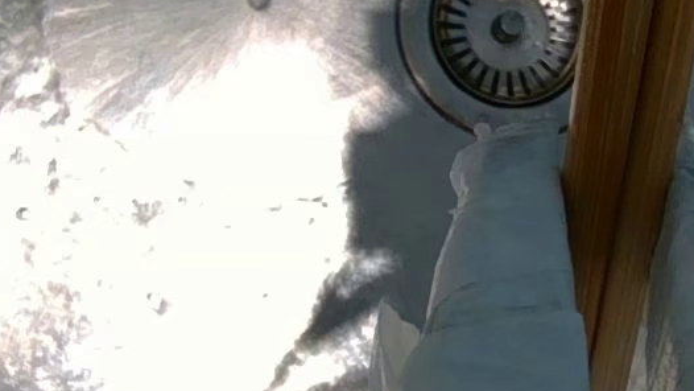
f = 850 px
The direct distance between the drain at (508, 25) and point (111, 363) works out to 25 cm.
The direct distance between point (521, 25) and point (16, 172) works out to 25 cm.
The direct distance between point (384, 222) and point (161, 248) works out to 10 cm.
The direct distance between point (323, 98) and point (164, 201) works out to 9 cm.
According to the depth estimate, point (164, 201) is 42 cm from the camera.
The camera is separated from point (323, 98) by 43 cm.
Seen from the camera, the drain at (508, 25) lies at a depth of 43 cm.
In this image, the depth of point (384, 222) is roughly 42 cm.
